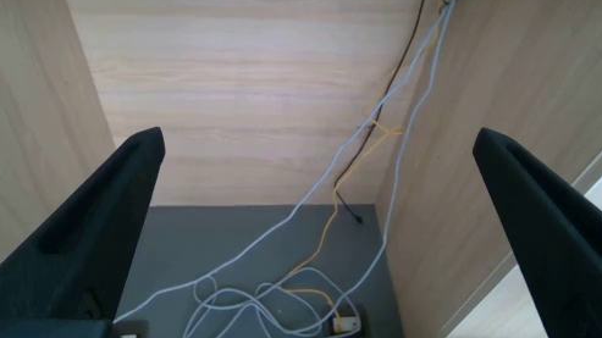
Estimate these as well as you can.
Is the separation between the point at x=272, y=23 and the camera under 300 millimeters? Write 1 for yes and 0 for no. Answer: 0
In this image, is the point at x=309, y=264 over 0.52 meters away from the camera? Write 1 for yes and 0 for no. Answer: 1
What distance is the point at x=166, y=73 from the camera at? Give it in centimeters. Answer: 86.1 centimeters.
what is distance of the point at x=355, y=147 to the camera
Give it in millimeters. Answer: 1058 millimeters.
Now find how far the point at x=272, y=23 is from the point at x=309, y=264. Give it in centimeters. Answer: 61.8 centimeters.
